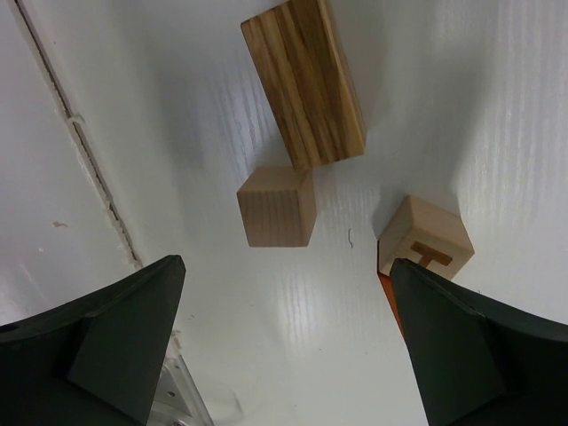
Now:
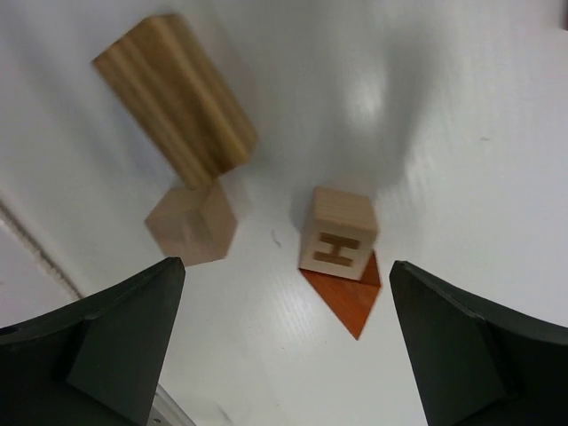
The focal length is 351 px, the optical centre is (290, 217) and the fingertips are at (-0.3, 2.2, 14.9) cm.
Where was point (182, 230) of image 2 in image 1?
[271, 209]
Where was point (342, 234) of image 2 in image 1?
[437, 247]
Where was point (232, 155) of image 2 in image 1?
[351, 146]
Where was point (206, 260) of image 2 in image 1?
[287, 245]
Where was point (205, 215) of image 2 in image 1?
[300, 198]
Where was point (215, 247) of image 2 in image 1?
[300, 233]
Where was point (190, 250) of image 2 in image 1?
[273, 232]
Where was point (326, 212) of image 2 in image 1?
[424, 222]
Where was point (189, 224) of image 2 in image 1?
[282, 206]
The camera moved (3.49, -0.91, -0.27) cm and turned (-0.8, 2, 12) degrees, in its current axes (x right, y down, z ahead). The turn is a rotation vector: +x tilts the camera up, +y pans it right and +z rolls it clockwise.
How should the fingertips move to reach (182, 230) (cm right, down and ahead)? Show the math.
In image 1: (271, 209)
Lens distortion: small
Without the rotation = (271, 209) rotated by (0.8, -2, -12) degrees = (257, 210)
Parallax in x = 257 - 182 = 75 px
Pixels from centre = 257 - 290 = -33 px
Depth = (focal length × move right - pixels from centre × move ahead) / parallax = (351 × 3.49 - (-33) × (-0.27)) / 75 = (1224.99 - 8.91) / 75 = 1216.08 / 75 = 16.2 cm
Right of the camera = (x - centre x) × depth / focal length = (182 - 290) × 16.2 / 351 = -5.0 cm
Down from the camera = (y - centre y) × depth / focal length = (230 - 217) × 16.2 / 351 = 0.6 cm
Offset = (right, down, depth) - fingertips = (-5.0, 0.6, 16.2) - (-0.3, 2.2, 14.9) = (-4.7, -1.6, 1.3) cm
Is that point where the fingertips would close? no
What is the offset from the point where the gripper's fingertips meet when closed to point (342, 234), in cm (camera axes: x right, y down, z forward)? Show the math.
In image 1: (437, 247)
Lens distortion: small
Without the rotation = (437, 247) rotated by (0.8, -2, -12) degrees = (425, 212)
Parallax in x = 425 - 342 = 83 px
Pixels from centre = 425 - 290 = 135 px
Depth = (focal length × move right - pixels from centre × move ahead) / parallax = (351 × 3.49 - 135 × (-0.27)) / 83 = (1224.99 - (-36.45)) / 83 = 1261.44 / 83 = 15.2 cm
Right of the camera = (x - centre x) × depth / focal length = (342 - 290) × 15.2 / 351 = 2.3 cm
Down from the camera = (y - centre y) × depth / focal length = (234 - 217) × 15.2 / 351 = 0.7 cm
Offset = (right, down, depth) - fingertips = (2.3, 0.7, 15.2) - (-0.3, 2.2, 14.9) = (2.6, -1.5, 0.3) cm
Is that point where the fingertips would close? maybe
